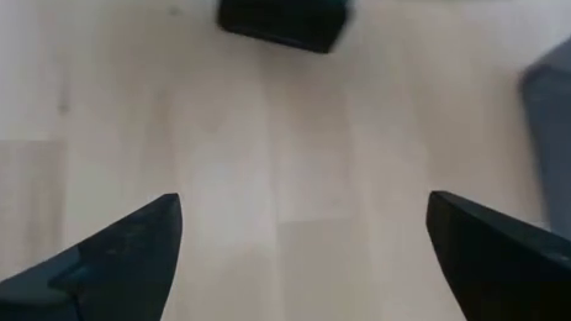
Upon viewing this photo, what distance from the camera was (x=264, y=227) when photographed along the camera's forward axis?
18.9cm

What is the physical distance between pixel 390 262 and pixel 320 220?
42 mm

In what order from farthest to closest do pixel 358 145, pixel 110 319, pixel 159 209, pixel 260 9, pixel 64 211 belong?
pixel 358 145 → pixel 260 9 → pixel 64 211 → pixel 159 209 → pixel 110 319

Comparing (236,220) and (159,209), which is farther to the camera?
(236,220)

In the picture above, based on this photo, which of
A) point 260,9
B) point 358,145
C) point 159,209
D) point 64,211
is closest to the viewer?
point 159,209

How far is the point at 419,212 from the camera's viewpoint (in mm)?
220

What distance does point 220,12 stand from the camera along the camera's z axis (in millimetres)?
187

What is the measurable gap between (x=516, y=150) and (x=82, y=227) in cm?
24.7

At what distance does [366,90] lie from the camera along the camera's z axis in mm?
231

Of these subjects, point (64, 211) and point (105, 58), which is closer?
point (64, 211)

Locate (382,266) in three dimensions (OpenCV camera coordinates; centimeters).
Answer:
(4.8, 5.2, 20.4)

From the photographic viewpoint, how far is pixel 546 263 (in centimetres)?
7.1

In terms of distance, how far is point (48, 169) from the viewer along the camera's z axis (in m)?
0.165

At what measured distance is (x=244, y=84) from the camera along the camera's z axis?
207mm

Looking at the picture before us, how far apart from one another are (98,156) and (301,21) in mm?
111

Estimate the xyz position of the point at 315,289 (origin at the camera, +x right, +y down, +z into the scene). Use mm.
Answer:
(13, 59, 189)

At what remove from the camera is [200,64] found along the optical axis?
0.664ft

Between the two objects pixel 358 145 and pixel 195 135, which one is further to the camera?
pixel 358 145

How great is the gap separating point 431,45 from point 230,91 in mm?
137

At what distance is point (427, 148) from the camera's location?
23.4 centimetres

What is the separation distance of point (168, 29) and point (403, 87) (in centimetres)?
13.7

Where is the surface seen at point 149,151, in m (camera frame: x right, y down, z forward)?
(-0.062, -0.004, 0.182)

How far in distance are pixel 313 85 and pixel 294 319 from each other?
0.118 m
